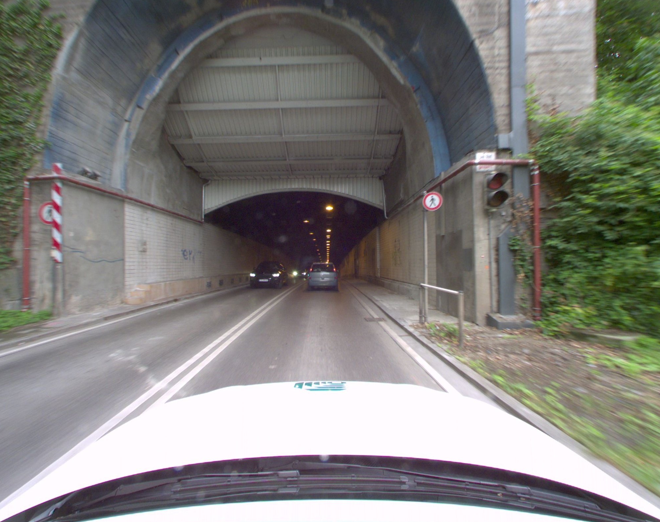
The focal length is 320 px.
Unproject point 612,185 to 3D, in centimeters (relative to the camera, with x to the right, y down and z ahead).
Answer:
(515, -137, 612)

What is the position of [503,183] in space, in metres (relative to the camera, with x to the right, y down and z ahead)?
(3.63, -1.62, 6.95)

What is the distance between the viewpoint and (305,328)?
734cm

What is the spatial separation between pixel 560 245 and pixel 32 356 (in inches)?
388

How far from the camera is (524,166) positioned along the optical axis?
713cm

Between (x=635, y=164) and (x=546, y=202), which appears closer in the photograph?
(x=635, y=164)

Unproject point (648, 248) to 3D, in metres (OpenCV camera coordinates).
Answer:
(5.56, -0.21, 5.91)

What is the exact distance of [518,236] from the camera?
7.05 meters

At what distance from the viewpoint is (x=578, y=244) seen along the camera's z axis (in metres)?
6.59

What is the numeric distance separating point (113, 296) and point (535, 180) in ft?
38.8

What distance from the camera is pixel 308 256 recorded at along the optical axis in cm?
7151

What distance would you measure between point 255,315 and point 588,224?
7946 mm

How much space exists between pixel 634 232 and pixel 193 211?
626 inches

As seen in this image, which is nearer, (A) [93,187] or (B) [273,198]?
(A) [93,187]

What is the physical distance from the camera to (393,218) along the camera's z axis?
52.1 ft

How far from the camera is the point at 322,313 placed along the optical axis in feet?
31.4

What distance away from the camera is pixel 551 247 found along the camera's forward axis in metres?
7.14

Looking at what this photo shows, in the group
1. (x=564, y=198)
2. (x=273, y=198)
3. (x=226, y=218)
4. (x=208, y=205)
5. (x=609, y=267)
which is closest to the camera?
(x=609, y=267)

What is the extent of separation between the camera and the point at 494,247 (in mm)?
7282

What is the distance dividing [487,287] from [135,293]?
35.0 ft

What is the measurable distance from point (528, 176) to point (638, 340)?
362cm

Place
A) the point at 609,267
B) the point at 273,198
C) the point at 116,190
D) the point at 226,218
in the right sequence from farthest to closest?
1. the point at 226,218
2. the point at 273,198
3. the point at 116,190
4. the point at 609,267

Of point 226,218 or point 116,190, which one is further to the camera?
point 226,218
